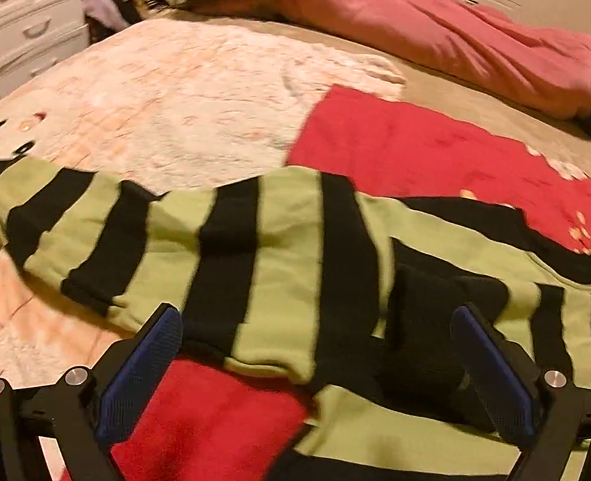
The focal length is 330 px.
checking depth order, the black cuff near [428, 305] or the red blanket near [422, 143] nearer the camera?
black cuff
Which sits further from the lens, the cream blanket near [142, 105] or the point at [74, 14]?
point at [74, 14]
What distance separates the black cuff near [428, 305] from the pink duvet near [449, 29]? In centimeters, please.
64.1
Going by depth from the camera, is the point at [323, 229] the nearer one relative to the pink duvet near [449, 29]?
Yes.
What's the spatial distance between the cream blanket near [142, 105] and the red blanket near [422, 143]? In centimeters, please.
35.1
